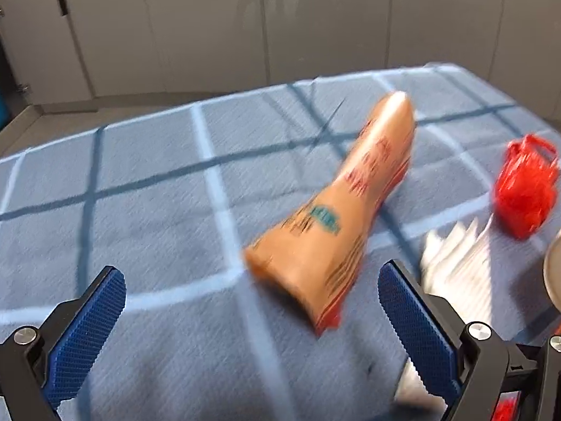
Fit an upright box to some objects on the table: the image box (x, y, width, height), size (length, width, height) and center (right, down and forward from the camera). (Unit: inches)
- orange paper bag: [245, 92, 170, 243], [5.9, 1.9, 2.2], [1.9, -0.2, 7.4] in

